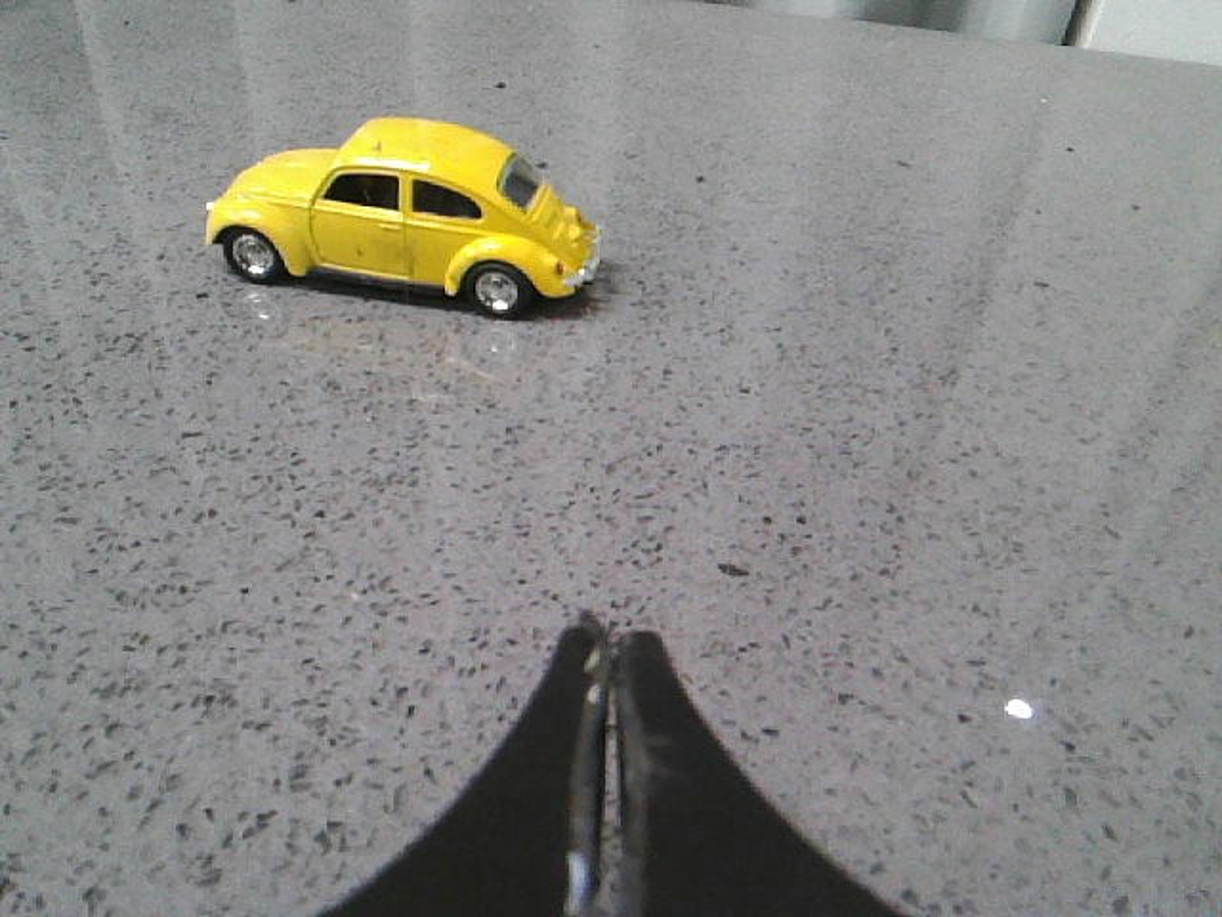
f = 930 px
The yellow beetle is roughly 4.7 centimetres across.
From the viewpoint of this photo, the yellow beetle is 25.0 centimetres away.
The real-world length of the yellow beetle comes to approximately 10.3 centimetres.
